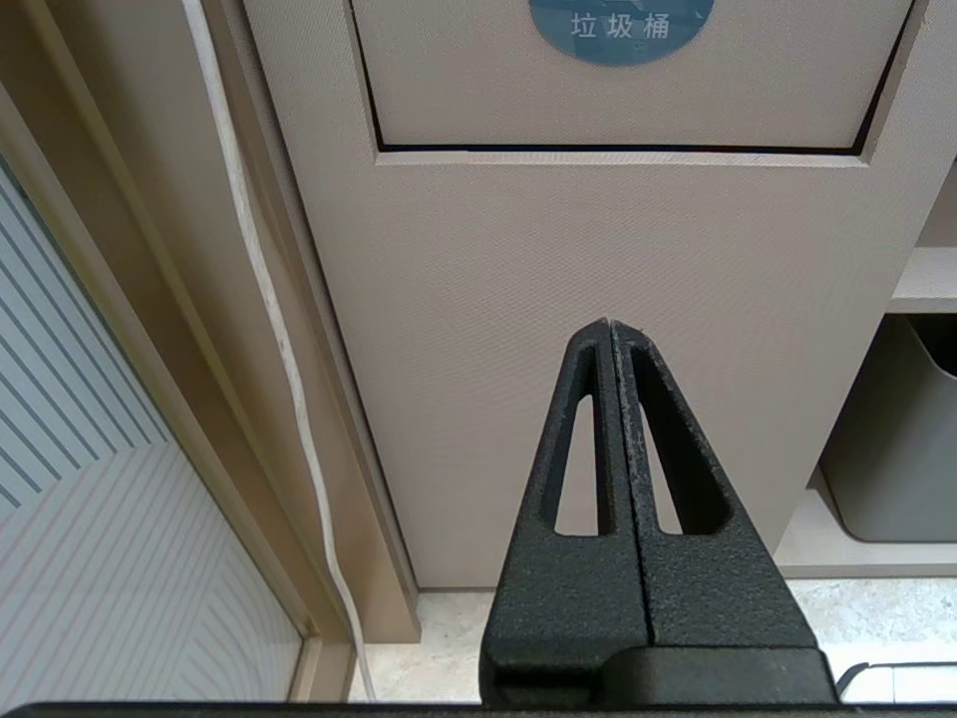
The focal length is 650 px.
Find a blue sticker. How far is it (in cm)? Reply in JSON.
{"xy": [617, 33], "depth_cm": 34.8}
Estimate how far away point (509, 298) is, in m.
0.466
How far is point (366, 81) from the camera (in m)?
0.369
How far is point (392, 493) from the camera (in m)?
0.649
